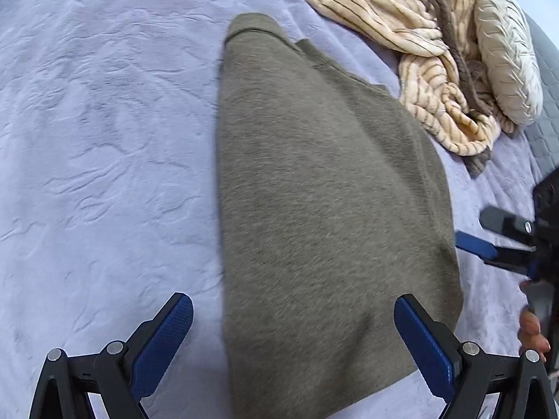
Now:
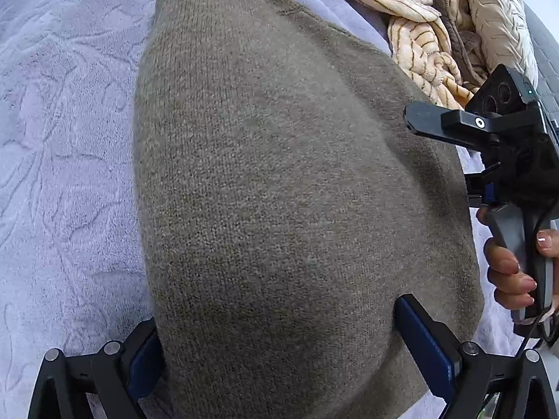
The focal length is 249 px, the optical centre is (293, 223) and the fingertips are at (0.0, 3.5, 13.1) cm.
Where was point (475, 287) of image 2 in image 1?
[456, 283]
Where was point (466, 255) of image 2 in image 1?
[448, 258]
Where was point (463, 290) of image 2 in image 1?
[446, 286]
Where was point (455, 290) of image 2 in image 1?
[440, 285]
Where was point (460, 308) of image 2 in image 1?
[444, 301]
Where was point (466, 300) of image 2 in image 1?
[449, 294]
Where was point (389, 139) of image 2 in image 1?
[390, 168]
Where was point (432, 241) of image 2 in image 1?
[422, 245]
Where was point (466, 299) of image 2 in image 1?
[449, 294]
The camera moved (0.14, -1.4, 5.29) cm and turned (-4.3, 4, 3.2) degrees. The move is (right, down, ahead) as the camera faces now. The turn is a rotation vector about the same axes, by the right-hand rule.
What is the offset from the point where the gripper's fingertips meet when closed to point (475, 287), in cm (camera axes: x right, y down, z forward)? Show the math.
Same point in image 1: (456, 283)
Lens distortion: too large to triangulate
Estimated depth: about 14.2 cm
Right of the camera: about 13.4 cm
Down from the camera: about 4.7 cm
Offset = (right, down, depth) - fingertips = (13.4, 4.7, 14.2) - (0.0, 3.5, 13.1) = (13.4, 1.2, 1.1) cm
Is that point where the fingertips would close? no
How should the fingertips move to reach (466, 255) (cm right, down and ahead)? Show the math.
Same point in image 1: (448, 258)
Lens distortion: too large to triangulate
Estimated depth: about 14.3 cm
Right of the camera: about 12.2 cm
Down from the camera: about 2.3 cm
Offset = (right, down, depth) - fingertips = (12.2, 2.3, 14.3) - (0.0, 3.5, 13.1) = (12.2, -1.2, 1.2) cm
Is that point where the fingertips would close? no
